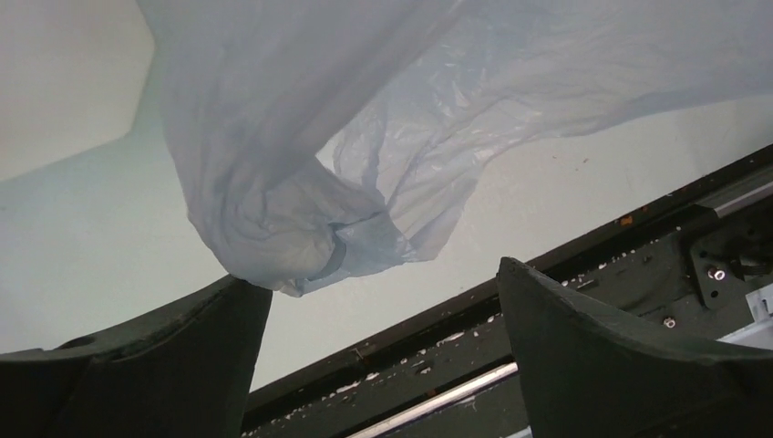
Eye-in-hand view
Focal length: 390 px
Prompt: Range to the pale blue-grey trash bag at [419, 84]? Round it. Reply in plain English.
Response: Seen from the camera, the pale blue-grey trash bag at [419, 84] lies at a depth of 26 centimetres.

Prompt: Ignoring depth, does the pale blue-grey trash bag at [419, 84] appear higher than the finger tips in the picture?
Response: Yes.

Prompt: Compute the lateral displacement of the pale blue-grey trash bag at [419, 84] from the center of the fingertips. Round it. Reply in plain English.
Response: Measured sideways from the fingers, the position of the pale blue-grey trash bag at [419, 84] is 2 centimetres to the right.

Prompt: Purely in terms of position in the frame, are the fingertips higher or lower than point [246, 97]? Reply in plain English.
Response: The fingertips are lower in the frame.

